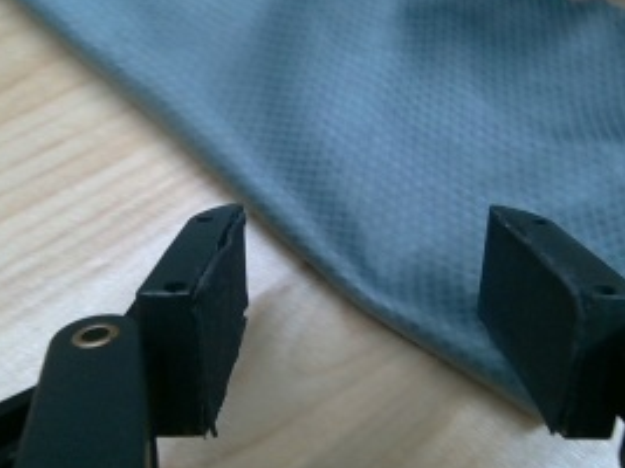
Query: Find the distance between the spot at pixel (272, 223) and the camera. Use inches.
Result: Roughly 4.8 in.
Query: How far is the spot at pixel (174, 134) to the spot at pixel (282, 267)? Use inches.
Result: Roughly 1.9 in in a straight line.
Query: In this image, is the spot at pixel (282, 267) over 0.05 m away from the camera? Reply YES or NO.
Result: YES
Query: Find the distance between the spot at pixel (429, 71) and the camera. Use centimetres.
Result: It's about 14.2 cm away.
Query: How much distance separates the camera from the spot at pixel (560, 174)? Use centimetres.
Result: The camera is 12.9 cm from the spot at pixel (560, 174).
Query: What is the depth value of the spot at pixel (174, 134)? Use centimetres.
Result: The depth is 13.6 cm.
